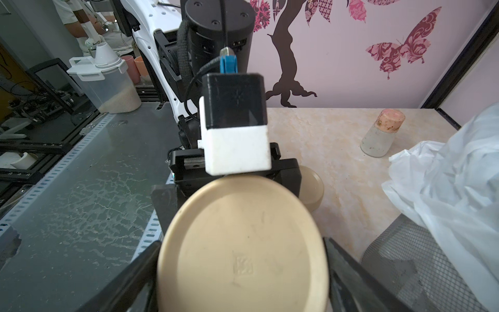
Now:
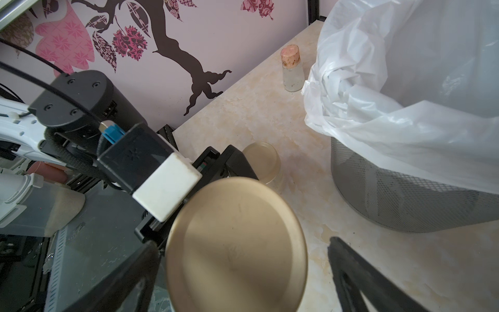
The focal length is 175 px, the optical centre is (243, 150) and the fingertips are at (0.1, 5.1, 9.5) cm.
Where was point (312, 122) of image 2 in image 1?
[395, 191]
